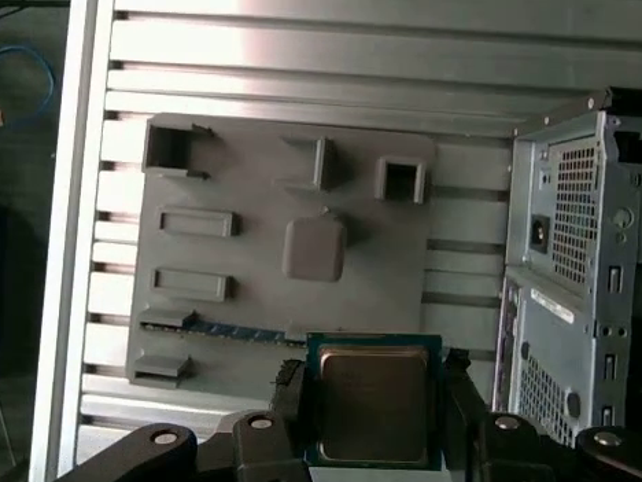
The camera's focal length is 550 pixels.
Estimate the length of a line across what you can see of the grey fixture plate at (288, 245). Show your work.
Real size ≈ 21.6 cm
Edge pixels: (139, 245), (423, 268)
Apparent size = √((423 - 139)² + (268 - 245)²) = 285 px
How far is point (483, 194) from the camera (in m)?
0.408
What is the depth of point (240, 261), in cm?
40.9
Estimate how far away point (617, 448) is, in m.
0.102
